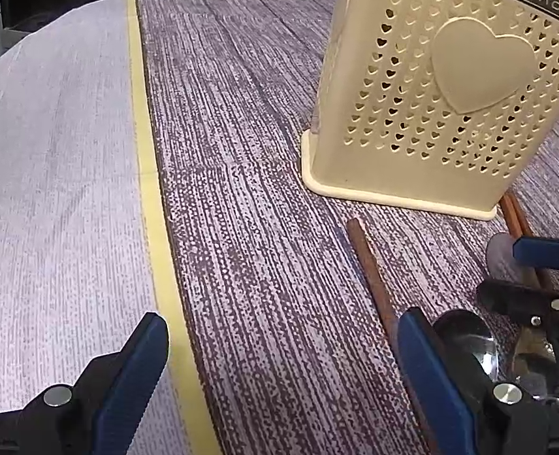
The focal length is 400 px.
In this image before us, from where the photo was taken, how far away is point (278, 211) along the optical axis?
8.25 inches

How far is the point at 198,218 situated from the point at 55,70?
202 millimetres

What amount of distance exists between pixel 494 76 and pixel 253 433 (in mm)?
185

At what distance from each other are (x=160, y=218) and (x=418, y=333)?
0.136 m

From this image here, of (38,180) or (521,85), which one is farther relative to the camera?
(38,180)

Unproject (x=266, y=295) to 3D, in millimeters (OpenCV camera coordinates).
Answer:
(-6, 30, 174)

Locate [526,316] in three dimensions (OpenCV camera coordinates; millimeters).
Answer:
(108, 40, 149)

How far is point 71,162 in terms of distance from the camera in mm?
208

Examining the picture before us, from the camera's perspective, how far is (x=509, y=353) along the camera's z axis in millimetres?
168

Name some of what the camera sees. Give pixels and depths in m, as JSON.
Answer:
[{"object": "round table", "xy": [33, 190], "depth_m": 0.189}, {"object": "cream holder", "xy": [451, 79], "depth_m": 0.164}]

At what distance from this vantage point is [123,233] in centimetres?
18.2

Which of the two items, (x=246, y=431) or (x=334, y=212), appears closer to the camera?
(x=246, y=431)

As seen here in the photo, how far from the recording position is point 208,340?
15.5cm

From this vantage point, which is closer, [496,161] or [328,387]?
[328,387]

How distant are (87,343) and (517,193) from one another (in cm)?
29.1

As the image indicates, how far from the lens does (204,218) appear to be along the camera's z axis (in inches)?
7.80

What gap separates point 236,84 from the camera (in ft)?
0.962

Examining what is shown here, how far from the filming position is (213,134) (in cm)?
24.5
